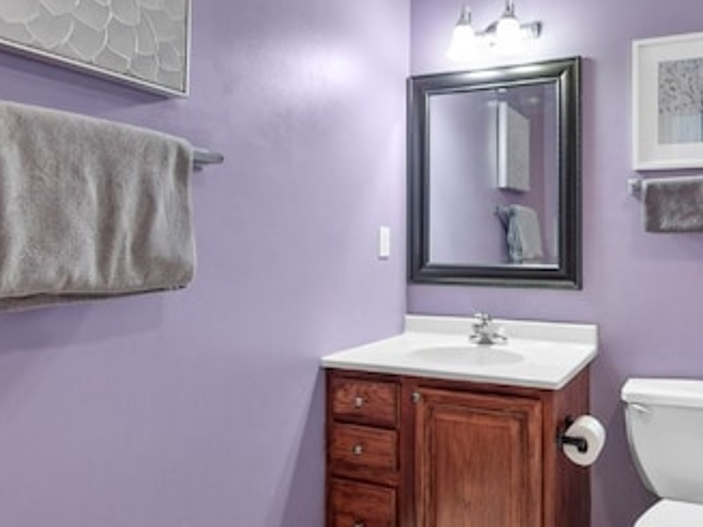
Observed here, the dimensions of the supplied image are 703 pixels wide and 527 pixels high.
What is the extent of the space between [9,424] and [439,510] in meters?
1.12

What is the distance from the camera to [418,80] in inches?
92.2

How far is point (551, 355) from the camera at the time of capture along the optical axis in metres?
1.82

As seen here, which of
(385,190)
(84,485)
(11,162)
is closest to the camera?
(11,162)

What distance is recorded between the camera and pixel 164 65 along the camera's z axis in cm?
143

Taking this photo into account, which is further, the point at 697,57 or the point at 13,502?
the point at 697,57

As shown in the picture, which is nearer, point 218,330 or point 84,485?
point 84,485

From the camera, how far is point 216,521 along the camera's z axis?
1.59 metres

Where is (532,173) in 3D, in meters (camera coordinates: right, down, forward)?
(0.72, -0.36, 2.07)

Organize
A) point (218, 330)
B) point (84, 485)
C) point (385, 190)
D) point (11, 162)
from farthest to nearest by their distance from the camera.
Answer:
point (385, 190)
point (218, 330)
point (84, 485)
point (11, 162)

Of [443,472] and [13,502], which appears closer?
[13,502]

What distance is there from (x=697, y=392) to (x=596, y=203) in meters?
0.76

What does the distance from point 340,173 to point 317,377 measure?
71 cm

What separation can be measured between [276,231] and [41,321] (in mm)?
679

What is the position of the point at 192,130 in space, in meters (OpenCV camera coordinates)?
(-0.38, -0.34, 1.53)

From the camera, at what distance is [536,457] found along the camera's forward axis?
151cm

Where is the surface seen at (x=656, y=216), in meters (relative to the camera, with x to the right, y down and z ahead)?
(1.06, -0.17, 1.75)

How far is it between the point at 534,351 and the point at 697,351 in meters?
0.57

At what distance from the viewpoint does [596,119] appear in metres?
1.95

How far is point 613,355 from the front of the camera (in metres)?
1.90

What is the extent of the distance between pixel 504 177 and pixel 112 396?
4.92 feet

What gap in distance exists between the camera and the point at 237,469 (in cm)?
165

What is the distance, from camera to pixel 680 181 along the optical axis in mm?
1704
